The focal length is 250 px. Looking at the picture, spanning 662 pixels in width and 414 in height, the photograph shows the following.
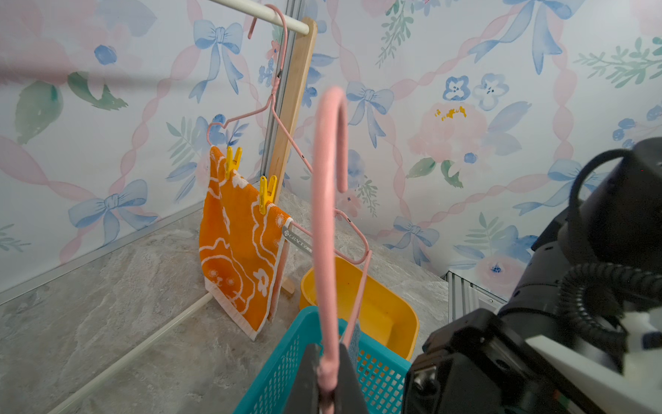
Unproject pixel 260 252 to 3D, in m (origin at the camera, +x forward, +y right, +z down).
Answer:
(0.410, -0.119, 0.072)

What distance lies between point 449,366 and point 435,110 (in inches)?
26.55

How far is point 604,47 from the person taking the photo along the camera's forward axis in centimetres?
52.4

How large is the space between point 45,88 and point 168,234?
0.31 metres

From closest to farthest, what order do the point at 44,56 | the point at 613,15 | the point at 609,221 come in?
the point at 609,221 → the point at 44,56 → the point at 613,15

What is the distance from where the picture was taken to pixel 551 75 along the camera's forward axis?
566 millimetres

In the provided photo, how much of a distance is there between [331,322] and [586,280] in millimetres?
135

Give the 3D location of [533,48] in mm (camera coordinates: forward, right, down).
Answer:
(561, 442, -324)

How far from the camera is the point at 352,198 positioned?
0.87 m

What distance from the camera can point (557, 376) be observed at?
10.5 centimetres

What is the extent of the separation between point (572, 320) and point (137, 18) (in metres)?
0.63

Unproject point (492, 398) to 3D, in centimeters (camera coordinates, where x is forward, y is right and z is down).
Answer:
(10.2, 6.6, 7.4)

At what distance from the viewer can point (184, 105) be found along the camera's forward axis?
552 millimetres

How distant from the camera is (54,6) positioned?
32.6 cm

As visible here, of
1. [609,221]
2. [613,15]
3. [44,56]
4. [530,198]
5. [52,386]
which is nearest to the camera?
[609,221]

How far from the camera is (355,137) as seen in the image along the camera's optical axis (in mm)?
791

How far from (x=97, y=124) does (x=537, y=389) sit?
0.61 m

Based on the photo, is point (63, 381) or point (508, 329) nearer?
point (508, 329)

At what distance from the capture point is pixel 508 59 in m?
0.58

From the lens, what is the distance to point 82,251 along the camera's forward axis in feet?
1.56

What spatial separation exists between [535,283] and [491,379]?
0.263 ft

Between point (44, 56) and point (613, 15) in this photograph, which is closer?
point (44, 56)
